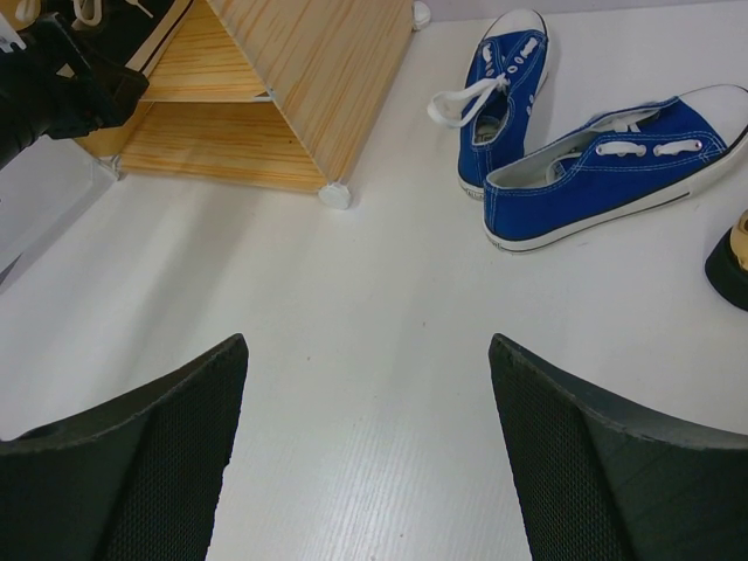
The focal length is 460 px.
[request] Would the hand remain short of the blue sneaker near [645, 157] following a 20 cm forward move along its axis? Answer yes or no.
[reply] yes
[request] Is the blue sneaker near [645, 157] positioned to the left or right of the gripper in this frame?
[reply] right
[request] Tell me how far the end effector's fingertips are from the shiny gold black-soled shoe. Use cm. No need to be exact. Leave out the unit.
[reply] 34
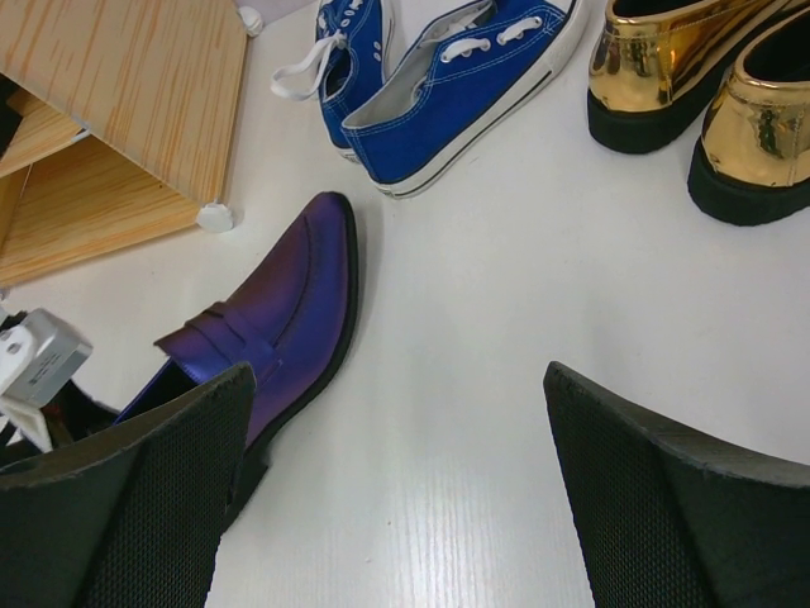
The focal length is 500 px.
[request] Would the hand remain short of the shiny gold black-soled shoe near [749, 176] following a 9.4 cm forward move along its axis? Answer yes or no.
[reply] yes
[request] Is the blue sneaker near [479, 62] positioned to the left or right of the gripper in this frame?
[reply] right
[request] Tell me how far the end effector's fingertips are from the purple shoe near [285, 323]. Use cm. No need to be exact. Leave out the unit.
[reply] 23
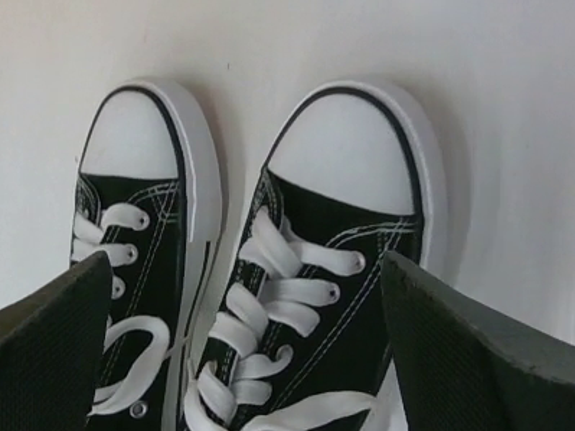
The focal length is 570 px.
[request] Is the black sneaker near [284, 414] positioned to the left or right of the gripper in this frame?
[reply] right
